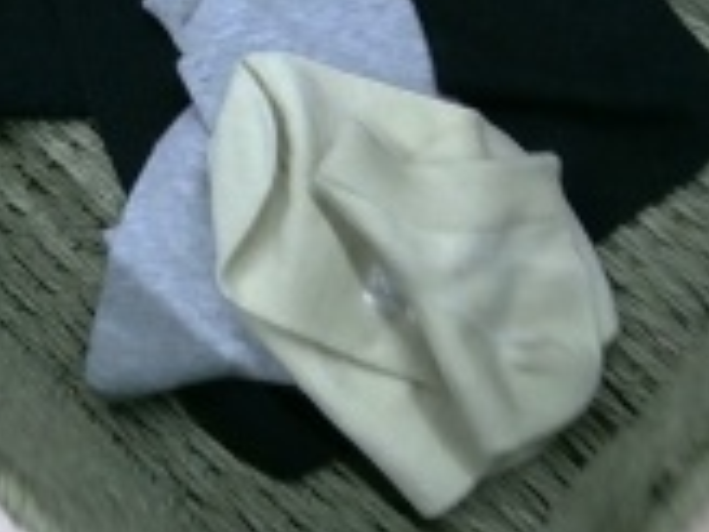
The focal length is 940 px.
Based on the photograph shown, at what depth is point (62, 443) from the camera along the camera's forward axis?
0.219 meters

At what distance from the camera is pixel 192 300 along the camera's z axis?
0.854 ft

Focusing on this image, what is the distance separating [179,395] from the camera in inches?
10.71

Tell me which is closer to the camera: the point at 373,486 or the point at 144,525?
the point at 144,525

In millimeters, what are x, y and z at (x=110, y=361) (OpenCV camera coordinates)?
(-67, 26, 257)

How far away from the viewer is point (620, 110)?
27.4cm

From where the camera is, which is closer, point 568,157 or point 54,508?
point 54,508

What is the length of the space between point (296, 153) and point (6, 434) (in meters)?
0.106

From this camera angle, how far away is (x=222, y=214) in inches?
9.69

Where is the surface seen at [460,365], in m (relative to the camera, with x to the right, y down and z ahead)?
(0.027, 0.025, 0.239)

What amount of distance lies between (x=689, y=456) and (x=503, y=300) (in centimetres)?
9.2

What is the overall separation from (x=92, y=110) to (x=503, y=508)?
0.554 ft

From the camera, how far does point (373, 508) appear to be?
265mm

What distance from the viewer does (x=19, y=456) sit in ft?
0.578

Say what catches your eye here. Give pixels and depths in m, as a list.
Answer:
- cream sock [412, 274]: 0.237 m
- grey sock [261, 10]: 0.278 m

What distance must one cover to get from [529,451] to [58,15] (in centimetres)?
19.4

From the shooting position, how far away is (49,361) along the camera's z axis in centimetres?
28.2

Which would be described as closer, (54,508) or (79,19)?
(54,508)
